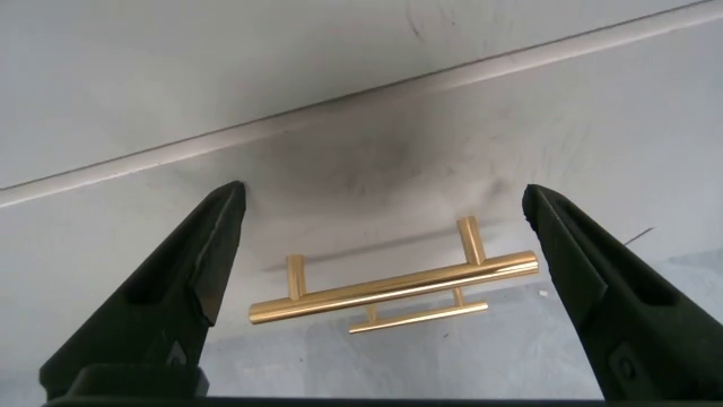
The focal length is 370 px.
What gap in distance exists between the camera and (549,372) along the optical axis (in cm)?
52.7

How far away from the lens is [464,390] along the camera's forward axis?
56.0 centimetres

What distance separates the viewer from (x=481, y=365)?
0.539 metres

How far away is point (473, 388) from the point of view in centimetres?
55.6

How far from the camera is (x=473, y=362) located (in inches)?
21.11
